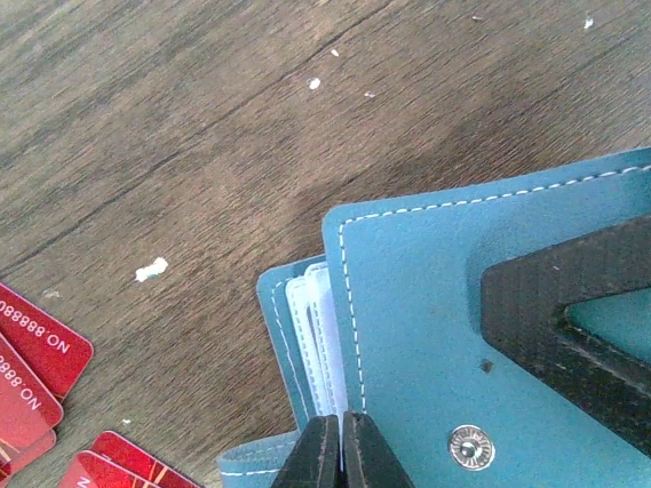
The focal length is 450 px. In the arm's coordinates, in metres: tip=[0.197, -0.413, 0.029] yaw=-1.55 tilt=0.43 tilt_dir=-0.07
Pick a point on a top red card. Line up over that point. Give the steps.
Top red card: at (57, 353)
Spot straight below the gripper: (338, 414)
Gap right in the picture ~ -0.070 m
Gap up in the picture ~ 0.016 m
Picture right, in the arm's axes = (cos(yaw), sin(yaw)) = (cos(-1.55), sin(-1.55)) = (0.021, -1.000)
Picture up, in the arm's axes = (-sin(yaw), cos(yaw)) = (1.000, 0.021)
Move = gap right * picture right + gap up * picture up = -0.070 * (0.021, -1.000) + 0.016 * (1.000, 0.021) = (0.015, 0.070) m
New position = tip + move = (0.197, -0.413) + (0.015, 0.070) = (0.212, -0.343) m
Length of the move = sqrt(0.015**2 + 0.070**2) = 0.072 m
Lined up already (within 0.02 m)? 0.072 >= 0.02, so no
